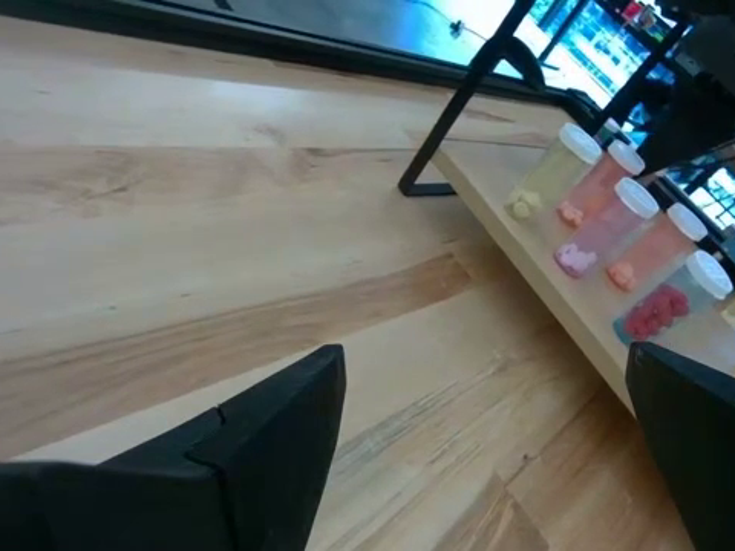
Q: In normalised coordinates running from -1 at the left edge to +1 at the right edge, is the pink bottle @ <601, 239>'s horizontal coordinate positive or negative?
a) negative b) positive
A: b)
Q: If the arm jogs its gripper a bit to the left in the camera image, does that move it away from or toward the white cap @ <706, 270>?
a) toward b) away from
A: b)
